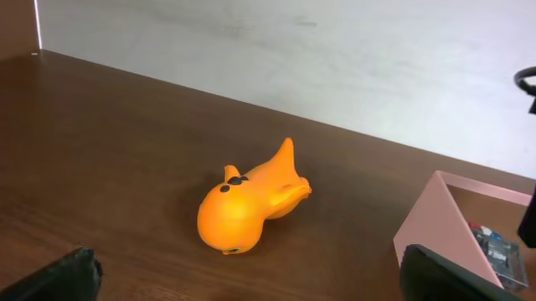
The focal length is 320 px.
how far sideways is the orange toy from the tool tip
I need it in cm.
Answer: right by 0.4
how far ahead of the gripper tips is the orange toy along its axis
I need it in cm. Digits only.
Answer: 17.8
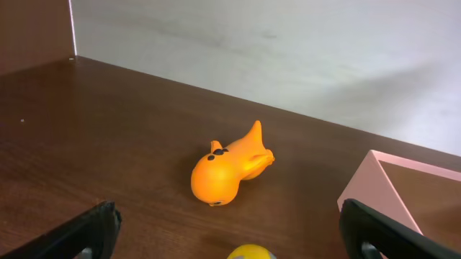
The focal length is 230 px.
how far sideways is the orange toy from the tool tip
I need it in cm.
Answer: right by 0.4
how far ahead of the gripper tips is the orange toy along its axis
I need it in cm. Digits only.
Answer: 17.8
